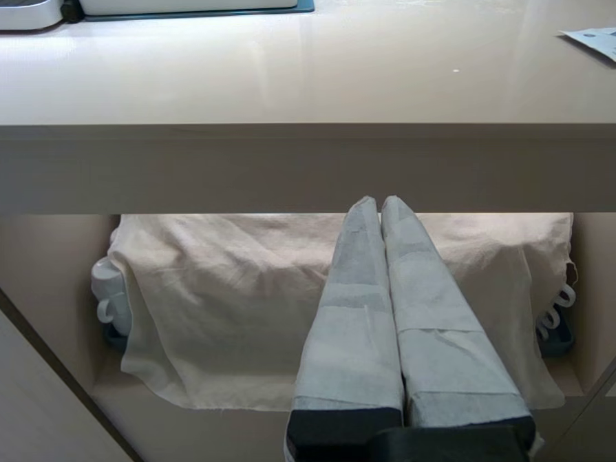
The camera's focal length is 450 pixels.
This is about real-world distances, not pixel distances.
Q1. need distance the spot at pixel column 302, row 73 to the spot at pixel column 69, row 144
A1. around 22.2 cm

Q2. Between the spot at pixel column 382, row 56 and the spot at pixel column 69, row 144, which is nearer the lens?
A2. the spot at pixel column 69, row 144

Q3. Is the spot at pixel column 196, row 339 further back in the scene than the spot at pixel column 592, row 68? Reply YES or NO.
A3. YES

